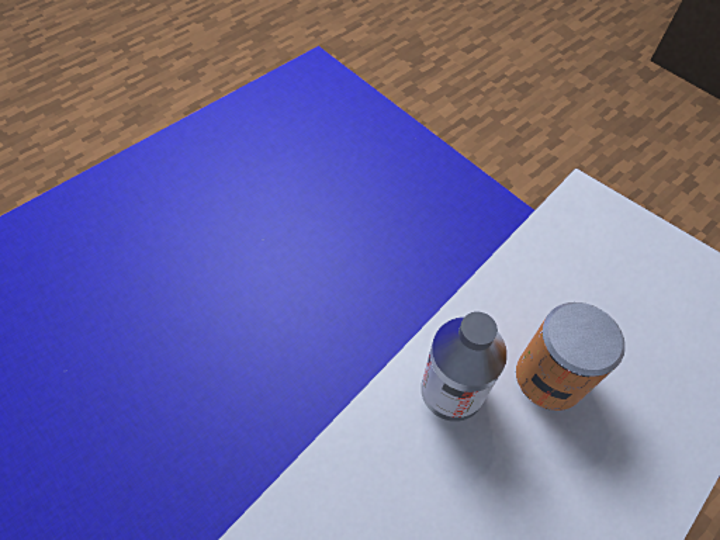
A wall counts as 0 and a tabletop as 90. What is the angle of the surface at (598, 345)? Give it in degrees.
~90°

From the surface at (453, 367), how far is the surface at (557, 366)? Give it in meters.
~0.099 m

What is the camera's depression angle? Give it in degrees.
~58°

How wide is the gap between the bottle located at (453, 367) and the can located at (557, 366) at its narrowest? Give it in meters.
~0.037 m

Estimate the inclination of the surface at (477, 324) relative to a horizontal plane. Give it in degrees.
~0°

